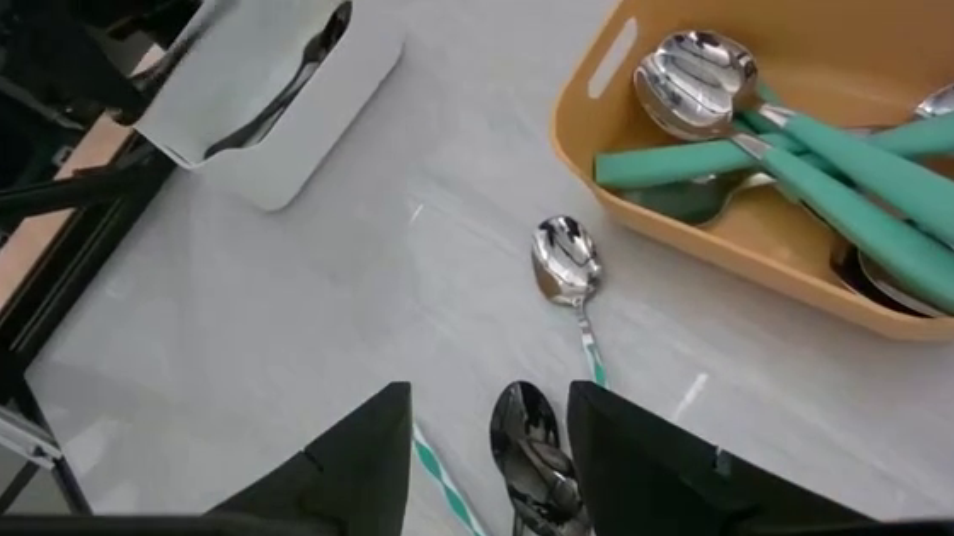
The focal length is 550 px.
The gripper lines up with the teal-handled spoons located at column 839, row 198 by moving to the right.
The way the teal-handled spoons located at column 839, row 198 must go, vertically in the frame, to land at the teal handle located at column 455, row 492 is down.
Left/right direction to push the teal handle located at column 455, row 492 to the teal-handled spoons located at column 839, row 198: right.
